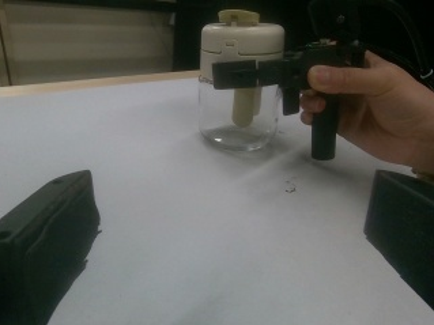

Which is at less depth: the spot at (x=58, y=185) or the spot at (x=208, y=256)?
spot at (x=58, y=185)
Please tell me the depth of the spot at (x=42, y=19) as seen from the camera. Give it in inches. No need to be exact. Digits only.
50
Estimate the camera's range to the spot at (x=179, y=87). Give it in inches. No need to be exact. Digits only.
18
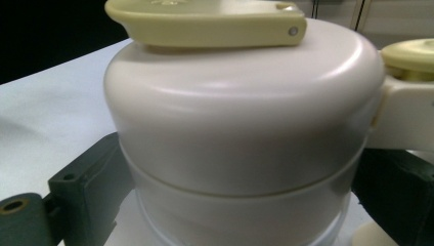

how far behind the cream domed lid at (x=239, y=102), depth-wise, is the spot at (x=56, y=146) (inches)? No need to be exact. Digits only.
7
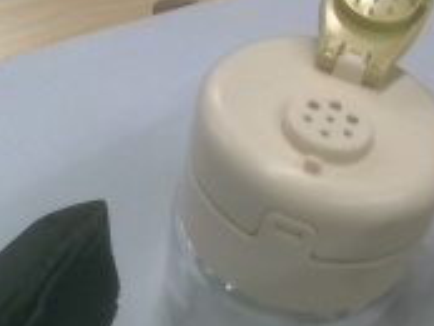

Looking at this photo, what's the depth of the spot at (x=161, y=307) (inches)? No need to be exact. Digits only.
9
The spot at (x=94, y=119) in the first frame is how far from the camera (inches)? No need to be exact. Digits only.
13
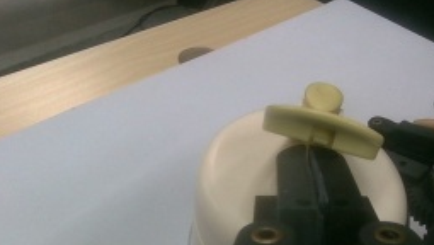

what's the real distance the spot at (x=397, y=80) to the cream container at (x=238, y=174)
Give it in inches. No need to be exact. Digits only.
13
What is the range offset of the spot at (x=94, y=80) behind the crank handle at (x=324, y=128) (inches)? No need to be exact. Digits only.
11
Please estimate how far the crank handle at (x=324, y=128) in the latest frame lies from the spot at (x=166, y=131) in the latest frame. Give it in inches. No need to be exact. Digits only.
9
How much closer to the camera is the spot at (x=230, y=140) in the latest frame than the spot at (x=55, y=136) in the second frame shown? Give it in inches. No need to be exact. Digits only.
4
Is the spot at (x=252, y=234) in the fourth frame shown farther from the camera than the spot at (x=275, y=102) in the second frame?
Yes.
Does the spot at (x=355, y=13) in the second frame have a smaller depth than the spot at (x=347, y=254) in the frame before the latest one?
No.
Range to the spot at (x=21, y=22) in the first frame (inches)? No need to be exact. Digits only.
48
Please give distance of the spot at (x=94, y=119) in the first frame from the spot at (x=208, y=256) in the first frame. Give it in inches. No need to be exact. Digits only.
9
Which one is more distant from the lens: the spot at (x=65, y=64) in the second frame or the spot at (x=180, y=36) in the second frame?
spot at (x=65, y=64) in the second frame
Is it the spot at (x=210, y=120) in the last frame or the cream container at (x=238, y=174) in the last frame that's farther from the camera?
spot at (x=210, y=120) in the last frame
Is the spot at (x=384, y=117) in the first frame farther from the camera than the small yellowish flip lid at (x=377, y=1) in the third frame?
Yes.
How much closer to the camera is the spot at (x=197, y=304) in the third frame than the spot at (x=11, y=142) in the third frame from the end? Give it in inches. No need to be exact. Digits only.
2
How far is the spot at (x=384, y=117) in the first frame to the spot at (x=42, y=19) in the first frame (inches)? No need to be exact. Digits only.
59
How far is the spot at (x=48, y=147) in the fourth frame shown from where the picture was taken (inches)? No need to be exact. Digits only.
11
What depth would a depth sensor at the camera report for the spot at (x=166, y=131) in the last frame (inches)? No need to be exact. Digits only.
12
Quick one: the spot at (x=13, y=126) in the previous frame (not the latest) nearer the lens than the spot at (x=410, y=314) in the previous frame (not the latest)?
No.
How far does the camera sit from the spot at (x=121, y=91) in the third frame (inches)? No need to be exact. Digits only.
13
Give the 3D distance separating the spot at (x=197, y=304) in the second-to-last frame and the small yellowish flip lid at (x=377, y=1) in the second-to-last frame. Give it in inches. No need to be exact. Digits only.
5
